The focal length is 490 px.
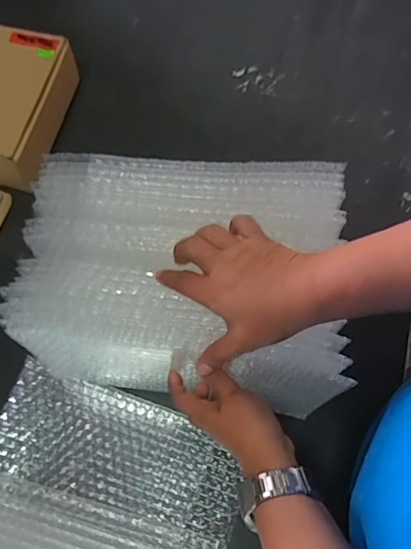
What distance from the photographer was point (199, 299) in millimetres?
390

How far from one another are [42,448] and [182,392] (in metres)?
0.213

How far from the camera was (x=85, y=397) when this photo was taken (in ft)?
1.880

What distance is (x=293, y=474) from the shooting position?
368mm

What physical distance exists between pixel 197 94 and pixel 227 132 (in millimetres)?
76

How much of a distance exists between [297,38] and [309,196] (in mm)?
420

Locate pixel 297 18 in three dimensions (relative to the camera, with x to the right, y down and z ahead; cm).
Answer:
(14.1, -39.2, 79.9)

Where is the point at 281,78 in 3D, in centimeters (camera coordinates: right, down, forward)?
(11.3, -29.0, 76.2)

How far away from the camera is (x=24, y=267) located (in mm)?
446

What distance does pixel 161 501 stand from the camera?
521 millimetres

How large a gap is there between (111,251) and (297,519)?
276 millimetres

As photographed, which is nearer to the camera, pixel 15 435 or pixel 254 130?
pixel 15 435

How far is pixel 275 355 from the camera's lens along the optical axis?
41.5cm

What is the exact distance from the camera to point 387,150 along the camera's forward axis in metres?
0.713

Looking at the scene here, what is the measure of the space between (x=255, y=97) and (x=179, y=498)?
1.889 feet

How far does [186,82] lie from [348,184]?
0.292 meters

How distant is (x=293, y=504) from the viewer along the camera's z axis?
345mm

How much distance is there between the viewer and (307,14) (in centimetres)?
80.3

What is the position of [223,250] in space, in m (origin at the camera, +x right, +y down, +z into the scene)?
(0.014, -0.018, 0.397)
